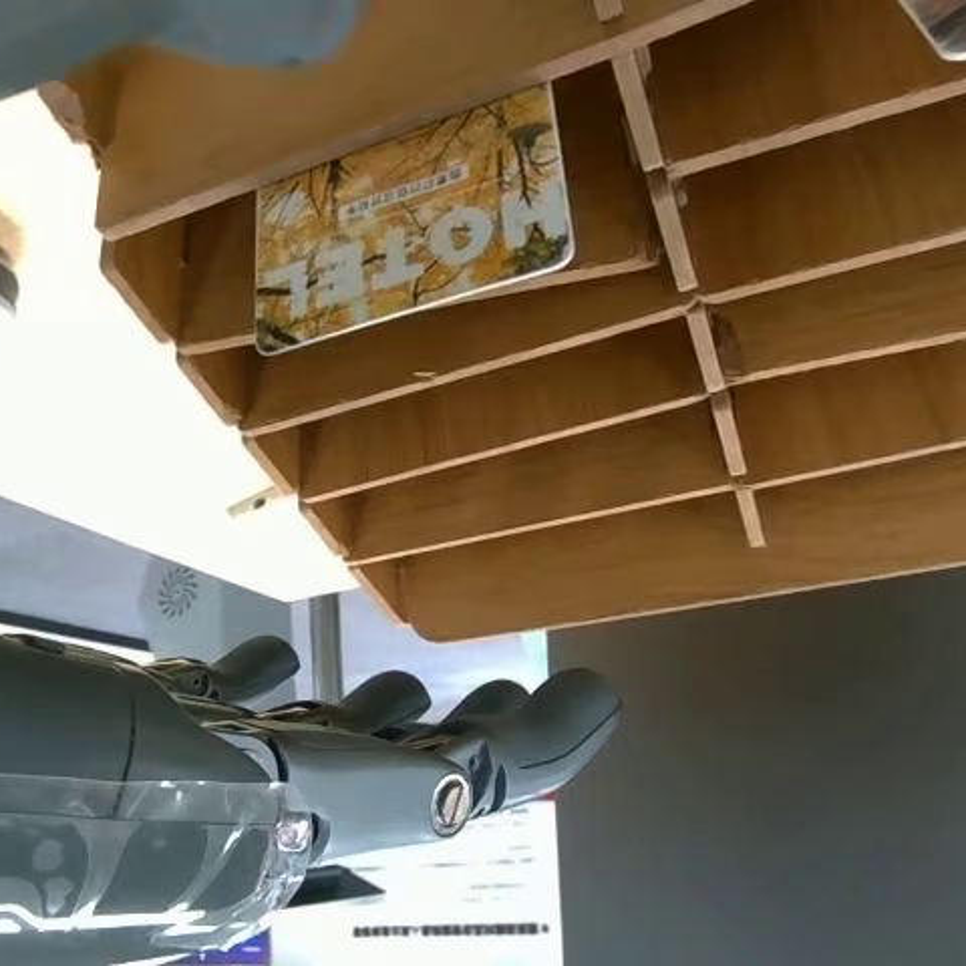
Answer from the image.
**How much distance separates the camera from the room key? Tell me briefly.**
Estimated at 13.9 cm.

